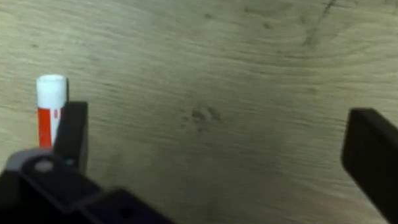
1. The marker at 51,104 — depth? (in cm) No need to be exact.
It's 29 centimeters away.
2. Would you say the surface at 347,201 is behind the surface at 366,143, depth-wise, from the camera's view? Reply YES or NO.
YES.
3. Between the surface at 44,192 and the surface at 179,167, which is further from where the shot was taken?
Farther: the surface at 179,167
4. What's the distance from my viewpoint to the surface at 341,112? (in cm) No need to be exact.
Roughly 32 centimeters from the viewpoint.
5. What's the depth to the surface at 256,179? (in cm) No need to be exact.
Looks like 32 centimeters.
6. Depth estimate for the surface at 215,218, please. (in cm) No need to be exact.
Close to 33 centimeters.
